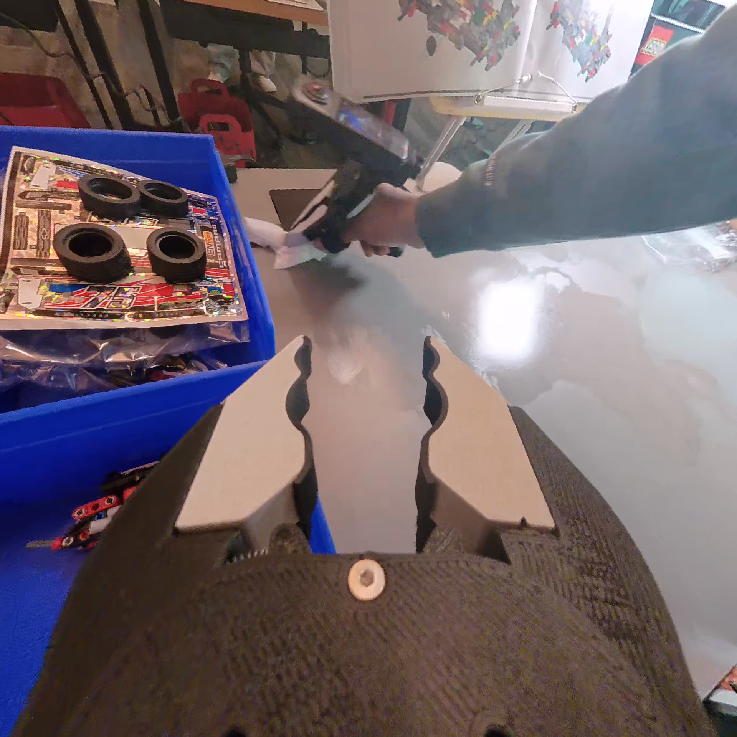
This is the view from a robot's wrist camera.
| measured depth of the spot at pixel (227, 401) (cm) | 9.3 |
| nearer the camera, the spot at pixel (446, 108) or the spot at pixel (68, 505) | spot at pixel (68, 505) |
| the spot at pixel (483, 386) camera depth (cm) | 10.1 |
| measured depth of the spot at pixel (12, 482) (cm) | 19.0 |
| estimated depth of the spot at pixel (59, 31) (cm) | 215.0 |
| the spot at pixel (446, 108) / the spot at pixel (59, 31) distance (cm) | 348.9 |
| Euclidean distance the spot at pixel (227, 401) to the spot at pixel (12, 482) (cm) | 20.9 |
